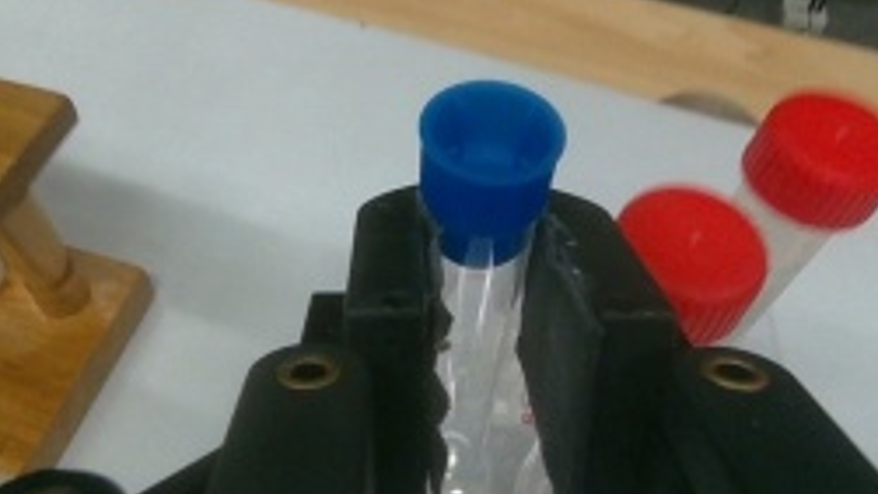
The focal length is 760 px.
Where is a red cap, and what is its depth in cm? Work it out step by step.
Pixel: (694, 239)
Edge pixels: (666, 192), (740, 314)
Size in the image = √((740 − 666)² + (314 − 192)²) = 143 px
Actual size ≈ 1.9 cm
Depth = focal length × actual size / size in the image = 760 × 1.9 / 143 = 10.1 cm
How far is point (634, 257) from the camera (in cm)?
8.9
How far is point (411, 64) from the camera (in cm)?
31.5
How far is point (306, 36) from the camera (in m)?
0.325
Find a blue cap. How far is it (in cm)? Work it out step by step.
Pixel: (491, 131)
Edge pixels: (493, 82), (493, 261)
Size in the image = 261 − 82 = 179 px
Actual size ≈ 2.1 cm
Depth = focal length × actual size / size in the image = 760 × 2.1 / 179 = 8.9 cm
